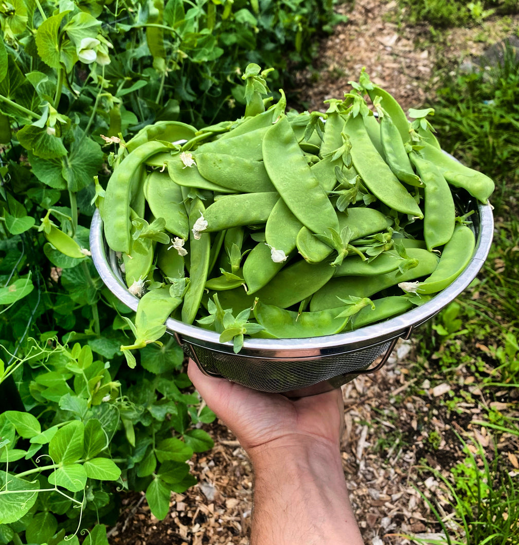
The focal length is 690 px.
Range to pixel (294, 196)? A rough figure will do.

I'd say 0.45 m.

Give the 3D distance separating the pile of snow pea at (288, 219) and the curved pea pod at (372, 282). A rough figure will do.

About 0.07 m.

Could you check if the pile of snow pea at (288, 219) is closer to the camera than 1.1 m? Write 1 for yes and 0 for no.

1

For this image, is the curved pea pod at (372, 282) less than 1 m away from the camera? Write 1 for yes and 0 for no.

1

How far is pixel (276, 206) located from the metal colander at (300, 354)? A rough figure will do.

That's roughly 0.10 m.

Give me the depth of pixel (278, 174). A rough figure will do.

Maybe 0.45 m.

